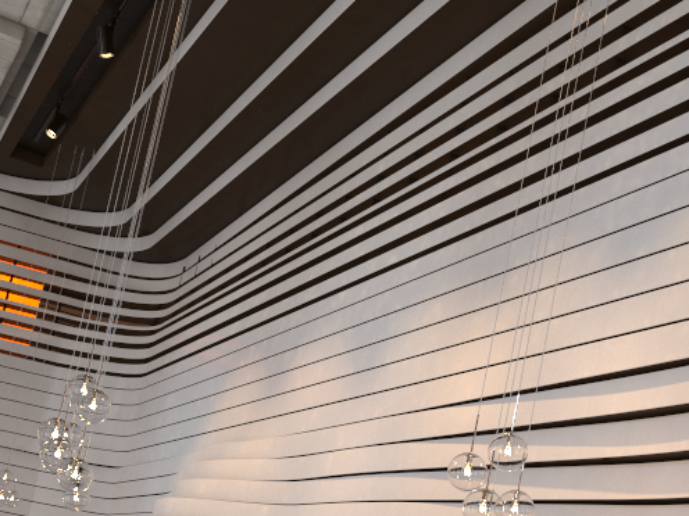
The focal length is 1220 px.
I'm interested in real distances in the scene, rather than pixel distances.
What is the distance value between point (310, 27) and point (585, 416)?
4.57 metres

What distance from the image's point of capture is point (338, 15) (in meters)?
8.78

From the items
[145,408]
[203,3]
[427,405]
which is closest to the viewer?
[427,405]

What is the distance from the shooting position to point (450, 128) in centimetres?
831

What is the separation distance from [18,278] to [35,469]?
227cm

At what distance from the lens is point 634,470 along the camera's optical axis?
550 centimetres

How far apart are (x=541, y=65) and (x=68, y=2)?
4.59 meters

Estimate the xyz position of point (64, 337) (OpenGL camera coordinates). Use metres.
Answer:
(-3.30, -0.95, -14.69)

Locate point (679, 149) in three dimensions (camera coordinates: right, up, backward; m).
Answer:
(1.51, 0.48, -5.64)

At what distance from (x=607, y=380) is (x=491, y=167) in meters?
2.07

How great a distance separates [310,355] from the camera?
9.16 m

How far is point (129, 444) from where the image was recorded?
13500 mm

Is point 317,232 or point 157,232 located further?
point 157,232

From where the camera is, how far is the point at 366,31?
29.2 feet

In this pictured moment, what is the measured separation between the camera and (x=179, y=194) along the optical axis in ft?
42.5

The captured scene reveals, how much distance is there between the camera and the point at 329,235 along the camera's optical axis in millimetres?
9709

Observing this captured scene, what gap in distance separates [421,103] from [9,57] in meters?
4.57

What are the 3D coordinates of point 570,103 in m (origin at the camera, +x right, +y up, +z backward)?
(1.22, 0.81, -6.82)

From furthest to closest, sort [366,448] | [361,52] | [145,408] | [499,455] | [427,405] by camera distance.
[145,408]
[361,52]
[366,448]
[427,405]
[499,455]

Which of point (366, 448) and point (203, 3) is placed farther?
point (203, 3)

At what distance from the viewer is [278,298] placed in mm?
10394

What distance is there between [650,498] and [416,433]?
2058mm
